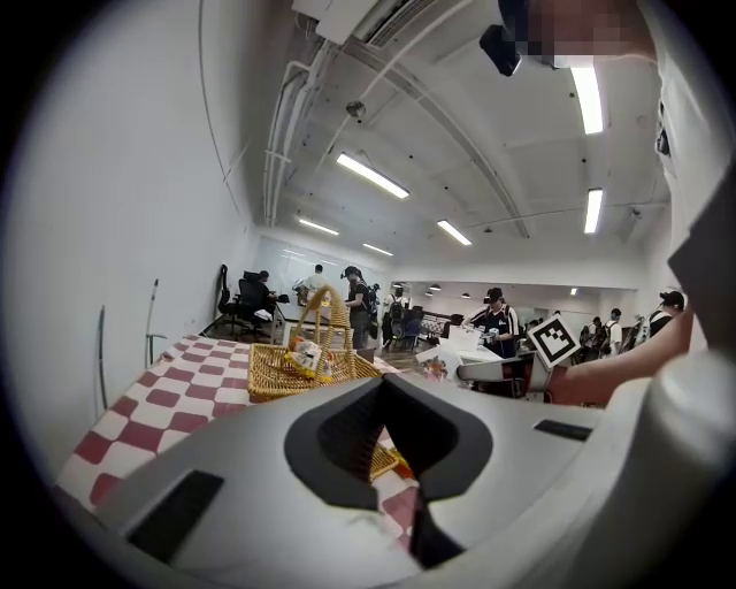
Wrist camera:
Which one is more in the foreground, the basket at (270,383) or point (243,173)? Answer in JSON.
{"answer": "basket at (270,383)"}
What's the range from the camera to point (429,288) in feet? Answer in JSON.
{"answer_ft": 17.7}
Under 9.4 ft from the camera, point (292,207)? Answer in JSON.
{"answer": false}
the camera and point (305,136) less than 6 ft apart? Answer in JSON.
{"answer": false}
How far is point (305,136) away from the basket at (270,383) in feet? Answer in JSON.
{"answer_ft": 12.2}
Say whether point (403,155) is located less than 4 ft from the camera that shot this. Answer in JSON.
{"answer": false}
